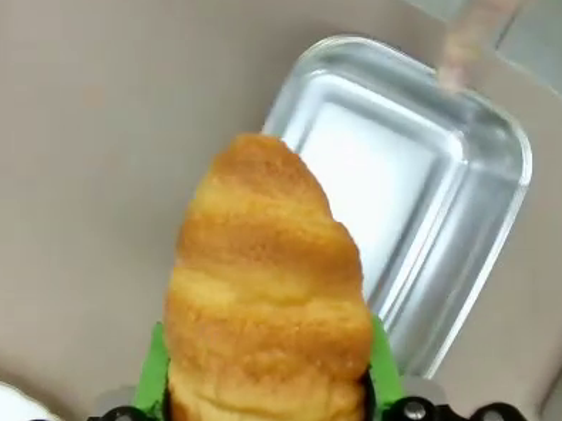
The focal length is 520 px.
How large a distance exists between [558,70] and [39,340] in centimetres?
135.8

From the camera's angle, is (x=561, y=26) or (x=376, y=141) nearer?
(x=376, y=141)

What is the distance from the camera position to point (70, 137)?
10.10 inches

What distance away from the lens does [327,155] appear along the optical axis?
0.27 metres

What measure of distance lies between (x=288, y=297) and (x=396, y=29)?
0.657 feet

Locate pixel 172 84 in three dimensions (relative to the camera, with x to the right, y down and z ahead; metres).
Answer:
(-0.056, -0.066, 0.257)

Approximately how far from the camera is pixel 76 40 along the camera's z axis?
0.24 metres

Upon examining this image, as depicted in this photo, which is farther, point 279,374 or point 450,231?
point 450,231

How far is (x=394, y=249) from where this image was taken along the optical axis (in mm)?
287

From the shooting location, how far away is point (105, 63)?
0.25 meters

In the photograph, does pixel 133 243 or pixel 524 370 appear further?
pixel 524 370

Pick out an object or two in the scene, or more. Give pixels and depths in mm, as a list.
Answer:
- bread (269, 300): 112 mm

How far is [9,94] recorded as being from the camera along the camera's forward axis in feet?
0.81

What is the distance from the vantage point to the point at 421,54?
0.876 ft

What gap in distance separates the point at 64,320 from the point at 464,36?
10.19 inches

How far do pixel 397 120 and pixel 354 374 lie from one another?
0.18 metres

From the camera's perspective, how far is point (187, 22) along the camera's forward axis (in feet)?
0.82

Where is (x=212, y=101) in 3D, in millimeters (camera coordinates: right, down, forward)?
(-35, -57, 261)
